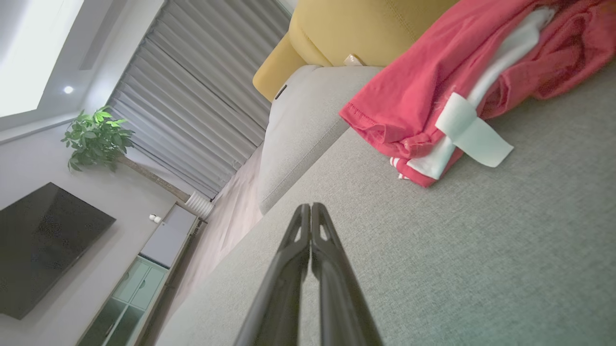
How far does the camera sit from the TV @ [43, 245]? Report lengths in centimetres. That's 189.7 cm.
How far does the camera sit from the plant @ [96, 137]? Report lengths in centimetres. That's 270.5 cm.
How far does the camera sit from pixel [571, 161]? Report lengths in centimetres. That's 13.2 cm.
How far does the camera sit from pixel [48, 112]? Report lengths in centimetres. That's 281.4 cm.
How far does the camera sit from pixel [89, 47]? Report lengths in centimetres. That's 274.3 cm.
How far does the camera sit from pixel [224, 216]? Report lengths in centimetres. That's 263.0 cm.
